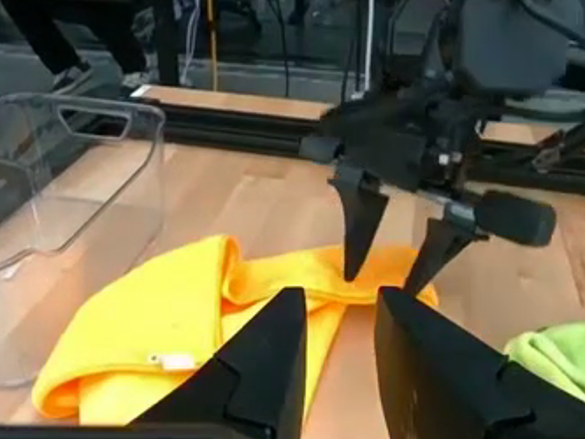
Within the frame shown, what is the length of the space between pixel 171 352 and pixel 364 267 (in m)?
0.169

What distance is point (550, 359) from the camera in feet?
1.223

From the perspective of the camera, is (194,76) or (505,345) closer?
(505,345)

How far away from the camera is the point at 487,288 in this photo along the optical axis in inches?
18.94

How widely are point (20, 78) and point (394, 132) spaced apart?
3546mm

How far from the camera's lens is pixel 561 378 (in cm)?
35.7

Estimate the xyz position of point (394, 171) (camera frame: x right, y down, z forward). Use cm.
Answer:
(6.3, -3.0, 35.5)

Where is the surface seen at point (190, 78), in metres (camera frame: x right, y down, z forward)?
(-0.492, -0.682, 2.740)

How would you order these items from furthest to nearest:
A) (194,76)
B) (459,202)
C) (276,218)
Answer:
(194,76), (276,218), (459,202)

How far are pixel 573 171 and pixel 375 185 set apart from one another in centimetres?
31.8

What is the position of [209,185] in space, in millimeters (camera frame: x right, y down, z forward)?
(-89, -37, 612)

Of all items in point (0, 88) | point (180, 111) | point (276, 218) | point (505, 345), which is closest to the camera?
point (505, 345)

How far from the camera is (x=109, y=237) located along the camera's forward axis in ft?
1.425

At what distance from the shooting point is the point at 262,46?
3.366 metres

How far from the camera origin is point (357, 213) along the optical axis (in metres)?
0.419

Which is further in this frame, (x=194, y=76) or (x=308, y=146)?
(x=194, y=76)

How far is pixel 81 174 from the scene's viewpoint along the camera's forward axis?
0.619 meters

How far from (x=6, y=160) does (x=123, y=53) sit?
2.280 metres

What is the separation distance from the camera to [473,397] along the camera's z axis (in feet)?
0.211

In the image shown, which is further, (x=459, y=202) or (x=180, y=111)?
(x=180, y=111)

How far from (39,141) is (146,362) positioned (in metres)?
0.323

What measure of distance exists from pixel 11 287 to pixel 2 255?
185mm

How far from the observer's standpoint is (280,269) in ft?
1.477
